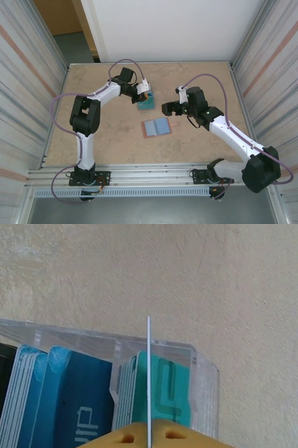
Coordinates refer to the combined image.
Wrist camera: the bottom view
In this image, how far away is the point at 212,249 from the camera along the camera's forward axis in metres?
0.204

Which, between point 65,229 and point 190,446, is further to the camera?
point 65,229

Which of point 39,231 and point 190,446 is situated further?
point 39,231

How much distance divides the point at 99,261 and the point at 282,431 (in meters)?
0.148

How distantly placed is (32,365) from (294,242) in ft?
0.586

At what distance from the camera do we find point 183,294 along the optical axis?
195mm

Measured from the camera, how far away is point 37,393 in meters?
0.115

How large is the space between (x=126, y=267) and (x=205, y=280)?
5.2 centimetres

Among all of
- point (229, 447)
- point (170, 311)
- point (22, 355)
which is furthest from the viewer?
point (170, 311)

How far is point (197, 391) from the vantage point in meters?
0.177

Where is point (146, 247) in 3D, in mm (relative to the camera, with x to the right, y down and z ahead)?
(-2, -58, 205)

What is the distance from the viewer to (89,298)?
196mm

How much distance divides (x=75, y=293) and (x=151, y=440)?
0.452ft

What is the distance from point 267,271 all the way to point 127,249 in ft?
0.298

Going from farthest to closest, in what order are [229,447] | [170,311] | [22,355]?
[170,311]
[22,355]
[229,447]

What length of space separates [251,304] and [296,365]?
43 mm

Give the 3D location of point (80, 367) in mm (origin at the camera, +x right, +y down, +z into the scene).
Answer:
(-28, 13, 131)

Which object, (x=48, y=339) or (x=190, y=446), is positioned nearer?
(x=190, y=446)

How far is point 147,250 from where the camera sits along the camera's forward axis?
0.671ft

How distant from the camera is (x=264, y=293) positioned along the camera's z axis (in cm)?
19.3

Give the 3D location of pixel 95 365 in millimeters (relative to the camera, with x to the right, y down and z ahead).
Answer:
(-23, 13, 136)

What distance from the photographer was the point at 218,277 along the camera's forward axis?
19.8 centimetres

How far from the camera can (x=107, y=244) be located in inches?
8.15
